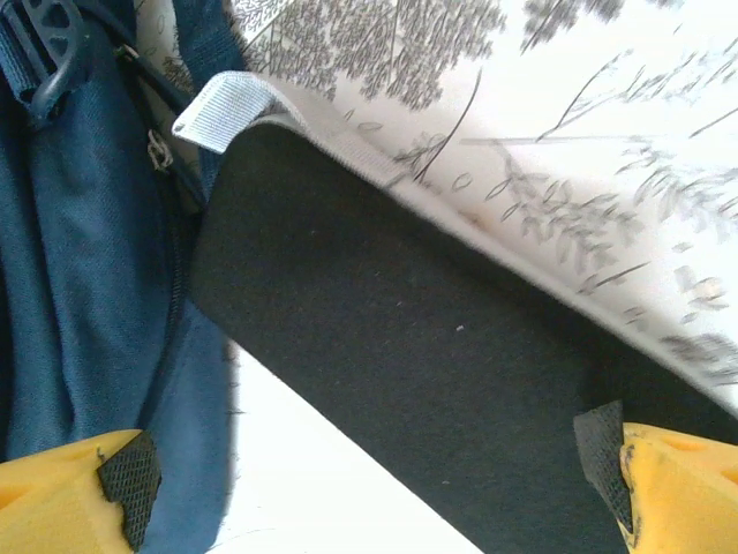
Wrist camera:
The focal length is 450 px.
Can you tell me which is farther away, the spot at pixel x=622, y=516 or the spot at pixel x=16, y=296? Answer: spot at pixel x=16, y=296
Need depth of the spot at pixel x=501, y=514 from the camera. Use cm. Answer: 12.9
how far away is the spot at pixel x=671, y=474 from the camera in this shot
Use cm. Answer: 7.2
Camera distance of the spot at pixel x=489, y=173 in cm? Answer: 14.6
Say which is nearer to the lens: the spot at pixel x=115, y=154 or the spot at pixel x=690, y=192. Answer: spot at pixel x=690, y=192
